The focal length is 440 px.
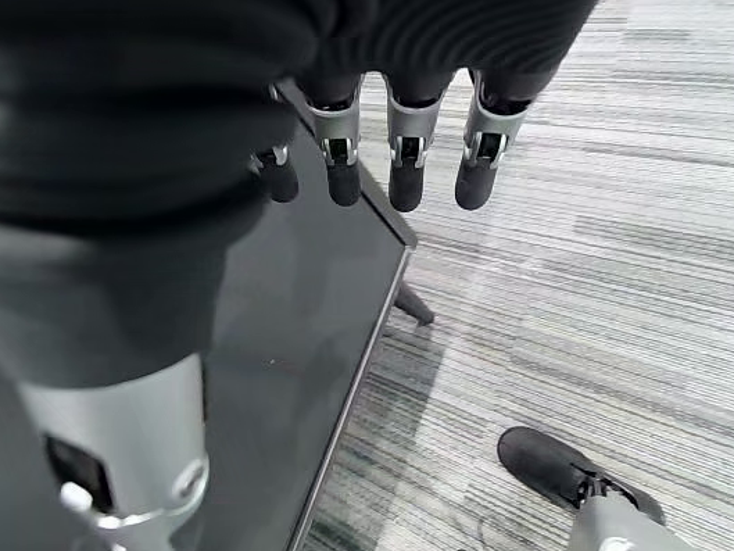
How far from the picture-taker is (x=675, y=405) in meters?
0.53

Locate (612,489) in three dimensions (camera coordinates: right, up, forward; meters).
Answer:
(0.284, -0.248, 0.493)

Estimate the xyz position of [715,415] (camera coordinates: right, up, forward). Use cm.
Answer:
(41.5, -16.7, 51.1)

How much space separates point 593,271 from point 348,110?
58.9cm

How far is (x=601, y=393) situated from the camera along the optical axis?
1.851 ft

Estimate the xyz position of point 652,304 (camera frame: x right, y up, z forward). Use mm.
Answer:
(379, -39, 579)

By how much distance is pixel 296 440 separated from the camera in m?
0.35

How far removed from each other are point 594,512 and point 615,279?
0.34 m

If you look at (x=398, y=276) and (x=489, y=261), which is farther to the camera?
(x=489, y=261)

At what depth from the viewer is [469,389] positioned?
62.9cm

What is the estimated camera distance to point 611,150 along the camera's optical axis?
2.209 ft

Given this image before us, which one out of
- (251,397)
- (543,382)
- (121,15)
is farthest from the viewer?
(543,382)

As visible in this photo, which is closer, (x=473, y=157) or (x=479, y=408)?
(x=473, y=157)

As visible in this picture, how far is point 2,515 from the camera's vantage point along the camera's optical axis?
171mm

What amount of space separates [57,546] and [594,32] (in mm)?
922

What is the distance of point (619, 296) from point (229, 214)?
0.65 metres

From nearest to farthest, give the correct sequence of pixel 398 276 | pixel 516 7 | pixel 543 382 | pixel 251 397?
pixel 516 7 < pixel 251 397 < pixel 398 276 < pixel 543 382

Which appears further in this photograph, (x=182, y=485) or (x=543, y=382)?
(x=543, y=382)

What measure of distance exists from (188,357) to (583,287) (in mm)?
646

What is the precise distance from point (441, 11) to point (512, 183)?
2.294ft

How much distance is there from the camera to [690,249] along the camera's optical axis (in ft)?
1.92

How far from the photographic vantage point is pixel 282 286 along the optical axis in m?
0.29

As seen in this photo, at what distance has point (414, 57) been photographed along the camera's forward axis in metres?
0.07
